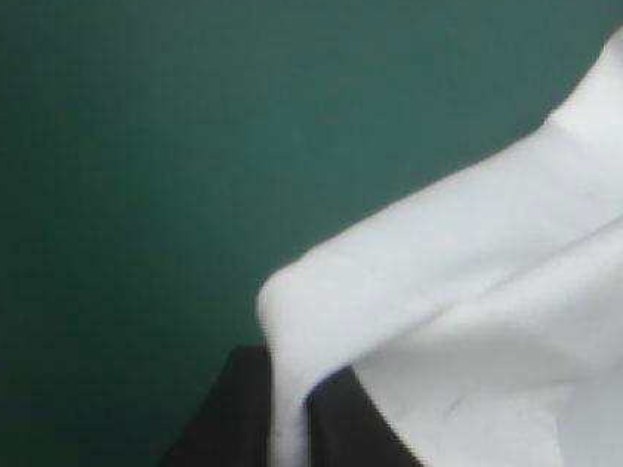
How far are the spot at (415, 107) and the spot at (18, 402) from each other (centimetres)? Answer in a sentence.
My estimate is 20.4 centimeters.
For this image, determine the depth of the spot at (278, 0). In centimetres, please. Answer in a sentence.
The depth is 32.9 centimeters.
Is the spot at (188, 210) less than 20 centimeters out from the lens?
no
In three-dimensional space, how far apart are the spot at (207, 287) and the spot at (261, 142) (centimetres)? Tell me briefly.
Looks like 6.7 centimeters.
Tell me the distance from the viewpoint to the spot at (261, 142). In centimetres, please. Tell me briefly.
Estimated at 31.6 centimeters.
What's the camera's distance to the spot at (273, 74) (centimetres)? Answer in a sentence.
I'd estimate 32.2 centimeters.
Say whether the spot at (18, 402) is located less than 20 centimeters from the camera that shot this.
no
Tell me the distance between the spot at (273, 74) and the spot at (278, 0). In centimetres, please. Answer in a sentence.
They're about 3.6 centimeters apart.
